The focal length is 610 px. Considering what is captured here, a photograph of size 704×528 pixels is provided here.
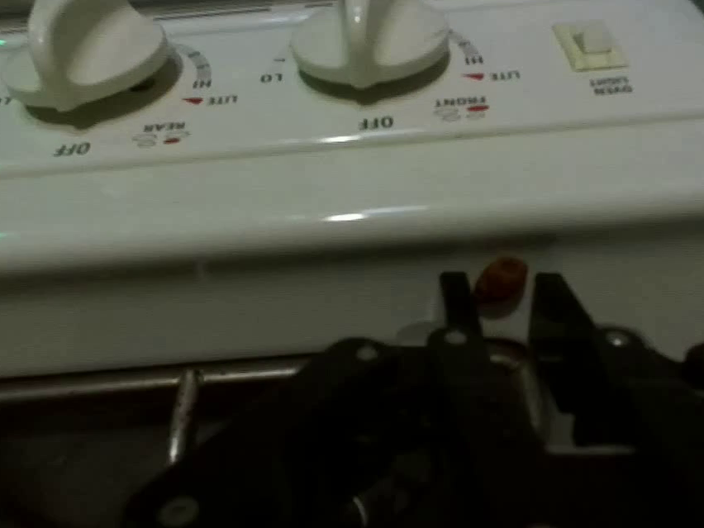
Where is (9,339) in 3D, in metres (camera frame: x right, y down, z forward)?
(-0.095, 0.021, 0.176)

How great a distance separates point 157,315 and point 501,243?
0.10 metres

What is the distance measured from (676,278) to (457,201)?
0.07m

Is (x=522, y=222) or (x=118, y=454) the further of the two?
(x=118, y=454)

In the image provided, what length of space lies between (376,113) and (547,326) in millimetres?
79

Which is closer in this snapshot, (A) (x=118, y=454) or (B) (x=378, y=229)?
(B) (x=378, y=229)

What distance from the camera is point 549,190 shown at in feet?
0.49

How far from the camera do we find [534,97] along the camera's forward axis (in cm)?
17.6

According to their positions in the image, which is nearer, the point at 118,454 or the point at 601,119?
the point at 601,119

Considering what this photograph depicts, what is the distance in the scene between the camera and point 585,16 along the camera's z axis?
20.6 cm

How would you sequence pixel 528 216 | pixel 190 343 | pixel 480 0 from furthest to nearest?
pixel 480 0, pixel 190 343, pixel 528 216

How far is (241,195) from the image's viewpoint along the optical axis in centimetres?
16.2

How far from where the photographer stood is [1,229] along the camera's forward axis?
0.16 meters

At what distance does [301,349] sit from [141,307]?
4.5cm

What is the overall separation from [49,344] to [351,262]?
0.297 ft

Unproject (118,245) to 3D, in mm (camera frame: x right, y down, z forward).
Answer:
(-58, -5, 157)

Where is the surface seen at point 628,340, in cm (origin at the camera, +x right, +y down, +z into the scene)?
(5.9, 1.6, 12.6)

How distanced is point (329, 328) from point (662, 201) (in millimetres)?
94

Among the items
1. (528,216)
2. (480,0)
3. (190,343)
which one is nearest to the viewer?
(528,216)

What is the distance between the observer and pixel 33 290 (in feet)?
0.54

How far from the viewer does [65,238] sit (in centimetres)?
15.8

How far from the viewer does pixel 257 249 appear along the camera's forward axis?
156mm

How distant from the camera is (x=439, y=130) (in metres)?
0.17
